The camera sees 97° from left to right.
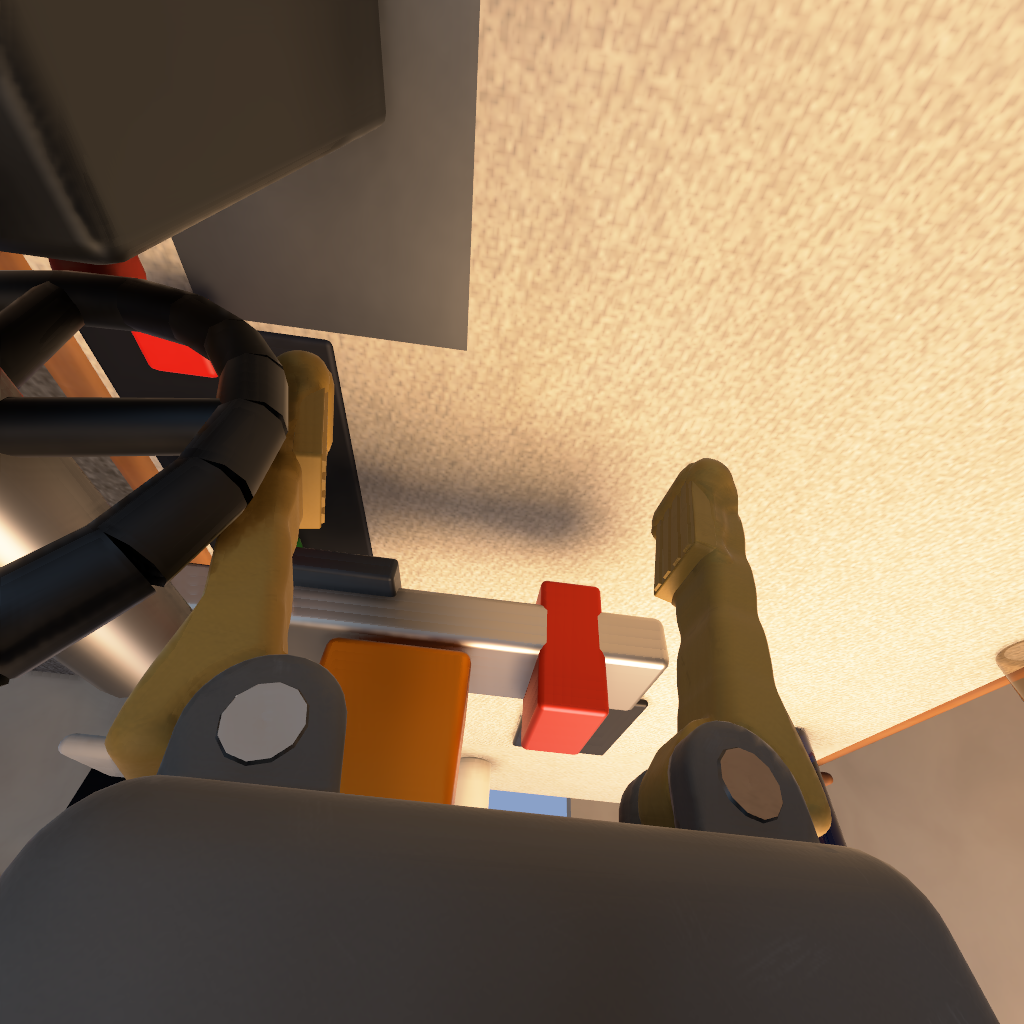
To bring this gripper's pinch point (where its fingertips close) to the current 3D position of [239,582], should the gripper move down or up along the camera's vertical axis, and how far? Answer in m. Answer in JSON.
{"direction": "down", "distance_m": 0.029}

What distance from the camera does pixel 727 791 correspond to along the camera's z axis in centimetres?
6.1

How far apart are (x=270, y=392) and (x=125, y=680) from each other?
9.1 centimetres

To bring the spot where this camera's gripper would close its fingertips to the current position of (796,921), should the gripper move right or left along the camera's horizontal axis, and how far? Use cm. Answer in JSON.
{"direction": "right", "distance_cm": 2.6}

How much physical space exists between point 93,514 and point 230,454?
0.048m

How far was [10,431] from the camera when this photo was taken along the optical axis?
0.236ft

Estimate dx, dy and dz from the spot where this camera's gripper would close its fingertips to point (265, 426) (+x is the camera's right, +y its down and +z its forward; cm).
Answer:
(-4.2, 0.4, -5.6)

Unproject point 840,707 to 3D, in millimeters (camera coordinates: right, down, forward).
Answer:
(428, 255, 587)

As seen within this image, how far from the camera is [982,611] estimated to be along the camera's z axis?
412 mm

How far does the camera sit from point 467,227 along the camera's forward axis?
0.709 feet

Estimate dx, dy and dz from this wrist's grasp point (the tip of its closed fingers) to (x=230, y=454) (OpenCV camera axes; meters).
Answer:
(-0.044, 0.010, -0.064)

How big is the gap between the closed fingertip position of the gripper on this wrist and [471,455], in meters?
0.189

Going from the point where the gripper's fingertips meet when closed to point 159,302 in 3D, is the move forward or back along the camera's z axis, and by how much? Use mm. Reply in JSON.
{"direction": "back", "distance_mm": 34}

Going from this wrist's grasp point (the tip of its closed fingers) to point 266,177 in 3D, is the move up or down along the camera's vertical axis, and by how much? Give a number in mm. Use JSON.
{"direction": "up", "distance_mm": 63}

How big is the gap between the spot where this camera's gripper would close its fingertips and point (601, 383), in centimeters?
15.9

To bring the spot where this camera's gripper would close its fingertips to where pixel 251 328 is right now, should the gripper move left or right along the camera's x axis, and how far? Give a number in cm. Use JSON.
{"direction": "left", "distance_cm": 5.6}

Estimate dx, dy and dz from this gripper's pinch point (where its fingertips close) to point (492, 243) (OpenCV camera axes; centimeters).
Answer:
(-0.9, -11.3, 8.6)

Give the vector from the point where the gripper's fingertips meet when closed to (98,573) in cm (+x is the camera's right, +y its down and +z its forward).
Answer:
(-5.0, 2.6, -7.9)

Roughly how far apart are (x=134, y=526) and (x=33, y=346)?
0.218 ft

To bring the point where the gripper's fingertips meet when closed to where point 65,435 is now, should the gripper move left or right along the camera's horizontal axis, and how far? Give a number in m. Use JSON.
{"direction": "left", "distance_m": 0.072}
